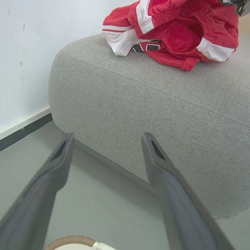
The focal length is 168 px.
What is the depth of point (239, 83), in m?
0.31
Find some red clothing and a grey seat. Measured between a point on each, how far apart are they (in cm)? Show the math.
Red clothing: pixel (172, 31), depth ≈ 32.0 cm
Grey seat: pixel (179, 114), depth ≈ 30.0 cm
Gap across the image ≈ 16.3 cm
Depth gap = 32.0 - 30.0 = 2.0 cm
Total distance = sqrt(gap across the image^2 + depth gap^2) = sqrt(16.3^2 + 2.0^2) = 16.4 cm
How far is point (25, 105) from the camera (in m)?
0.56
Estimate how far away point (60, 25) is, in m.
0.54
